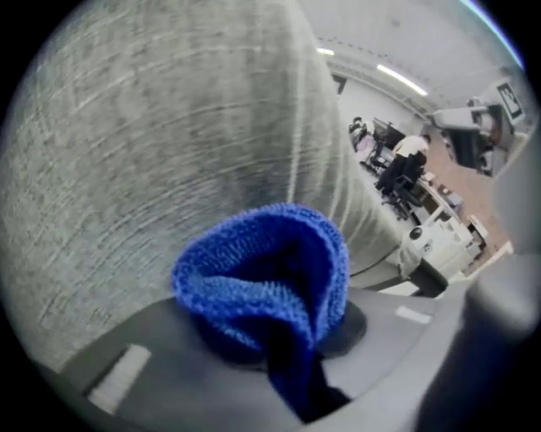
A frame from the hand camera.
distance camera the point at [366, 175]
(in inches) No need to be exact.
117 inches
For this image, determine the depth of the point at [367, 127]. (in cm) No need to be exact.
222 centimeters
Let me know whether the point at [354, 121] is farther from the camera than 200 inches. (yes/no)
no
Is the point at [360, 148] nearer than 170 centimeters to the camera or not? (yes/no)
no
